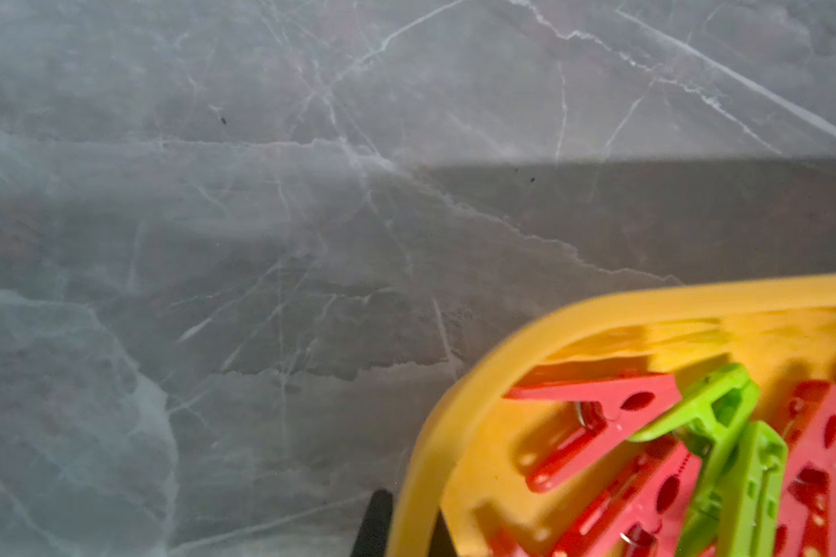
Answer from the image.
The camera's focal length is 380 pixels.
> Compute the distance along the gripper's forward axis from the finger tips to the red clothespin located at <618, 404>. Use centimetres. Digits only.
2.0
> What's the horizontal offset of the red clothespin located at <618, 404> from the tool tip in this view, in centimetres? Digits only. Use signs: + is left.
-5.9
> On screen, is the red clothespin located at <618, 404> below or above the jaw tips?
above
